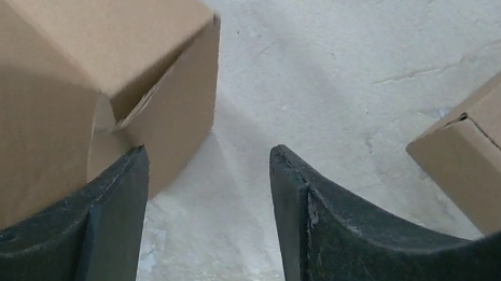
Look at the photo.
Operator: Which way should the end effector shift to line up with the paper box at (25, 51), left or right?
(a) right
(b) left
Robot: b
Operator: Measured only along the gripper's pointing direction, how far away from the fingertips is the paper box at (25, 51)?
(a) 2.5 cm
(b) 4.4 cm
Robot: a
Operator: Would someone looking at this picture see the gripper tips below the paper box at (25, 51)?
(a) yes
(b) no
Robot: a
